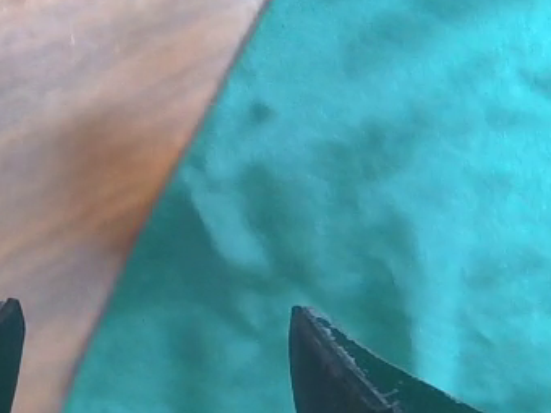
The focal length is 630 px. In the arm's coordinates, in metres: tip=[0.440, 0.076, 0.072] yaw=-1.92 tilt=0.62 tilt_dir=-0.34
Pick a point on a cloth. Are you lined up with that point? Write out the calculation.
Cloth: at (443, 153)
Going straight down, the gripper lands at: (162, 252)
Error right in the image ~ 0.088 m
Error up in the image ~ 0.032 m
Image right, in the arm's axes = (cos(yaw), sin(yaw)) = (cos(-1.92), sin(-1.92)) = (-0.342, -0.940)
Image up, in the arm's axes = (-sin(yaw), cos(yaw)) = (0.940, -0.342)
Move = error right * image right + error up * image up = 0.088 * (-0.342, -0.940) + 0.032 * (0.940, -0.342) = (0.000, -0.094) m
Goal = tip + move = (0.440, 0.076) + (0.000, -0.094) = (0.440, -0.018) m
Distance to move = sqrt(0.000**2 + (-0.094)**2) = 0.094 m
Lined up (within 0.02 m)? 0.094 >= 0.02, so no
